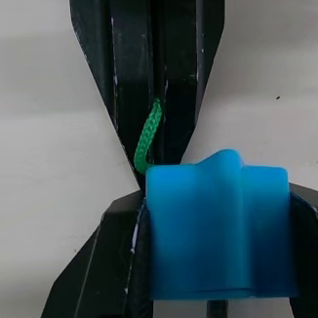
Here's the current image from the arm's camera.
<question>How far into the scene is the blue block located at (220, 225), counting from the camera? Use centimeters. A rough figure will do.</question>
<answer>Estimated at 8 cm.</answer>
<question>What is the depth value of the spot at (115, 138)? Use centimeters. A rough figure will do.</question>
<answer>Around 11 cm.</answer>
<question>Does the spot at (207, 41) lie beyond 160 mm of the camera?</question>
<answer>nope</answer>
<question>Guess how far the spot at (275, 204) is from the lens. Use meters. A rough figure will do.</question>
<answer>Maybe 0.08 m.</answer>
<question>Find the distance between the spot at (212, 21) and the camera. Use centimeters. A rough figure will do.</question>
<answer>8 cm or so.</answer>
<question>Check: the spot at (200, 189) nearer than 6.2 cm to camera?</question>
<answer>nope</answer>
